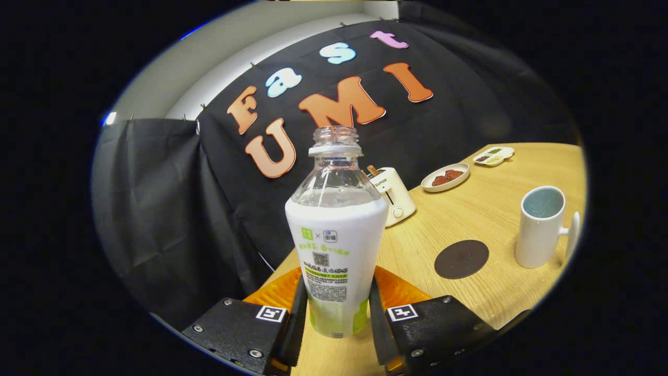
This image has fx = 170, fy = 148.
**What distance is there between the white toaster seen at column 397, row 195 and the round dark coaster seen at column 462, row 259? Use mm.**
Around 289 millimeters, point to point.

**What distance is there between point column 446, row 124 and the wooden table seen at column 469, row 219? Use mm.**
Around 601 millimeters, point to point.

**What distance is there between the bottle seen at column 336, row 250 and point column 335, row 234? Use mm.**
Around 11 millimeters, point to point.

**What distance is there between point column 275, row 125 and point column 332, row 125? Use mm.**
Around 298 millimeters, point to point.

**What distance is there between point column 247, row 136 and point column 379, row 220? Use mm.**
Around 984 millimeters, point to point.

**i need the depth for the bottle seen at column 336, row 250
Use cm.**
Looks like 8.3 centimeters.

